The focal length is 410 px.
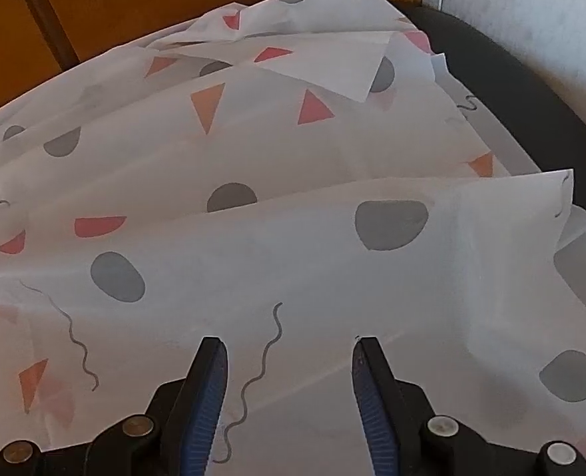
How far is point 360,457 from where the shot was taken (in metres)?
0.165

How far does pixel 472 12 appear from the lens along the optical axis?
0.361m

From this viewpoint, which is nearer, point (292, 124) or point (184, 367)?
point (184, 367)

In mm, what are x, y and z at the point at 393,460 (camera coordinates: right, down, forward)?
(20, 44, 72)

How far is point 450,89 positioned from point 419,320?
191mm

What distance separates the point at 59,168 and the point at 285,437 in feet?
0.731

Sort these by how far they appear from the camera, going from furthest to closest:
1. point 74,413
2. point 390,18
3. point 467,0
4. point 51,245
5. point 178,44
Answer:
1. point 467,0
2. point 178,44
3. point 390,18
4. point 51,245
5. point 74,413

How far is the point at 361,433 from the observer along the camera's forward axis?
17.0 cm

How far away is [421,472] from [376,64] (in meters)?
0.255

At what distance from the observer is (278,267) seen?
18.3cm

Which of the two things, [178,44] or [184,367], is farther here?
[178,44]

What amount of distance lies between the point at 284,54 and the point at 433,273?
0.186 m

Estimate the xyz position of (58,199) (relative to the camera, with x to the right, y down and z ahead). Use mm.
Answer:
(-163, -27, 252)

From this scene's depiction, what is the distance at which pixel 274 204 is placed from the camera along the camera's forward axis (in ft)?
0.597

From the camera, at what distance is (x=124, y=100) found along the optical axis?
1.002ft

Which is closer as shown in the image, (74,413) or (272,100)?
(74,413)

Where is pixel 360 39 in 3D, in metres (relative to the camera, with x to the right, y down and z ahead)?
(0.049, -0.142, 0.267)

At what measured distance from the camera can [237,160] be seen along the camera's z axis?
25.8 centimetres

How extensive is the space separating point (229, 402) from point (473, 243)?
0.433ft

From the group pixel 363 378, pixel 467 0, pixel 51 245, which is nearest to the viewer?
pixel 363 378

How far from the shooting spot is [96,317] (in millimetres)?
210

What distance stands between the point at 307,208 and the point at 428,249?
0.179 feet

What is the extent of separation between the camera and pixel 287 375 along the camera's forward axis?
187 mm
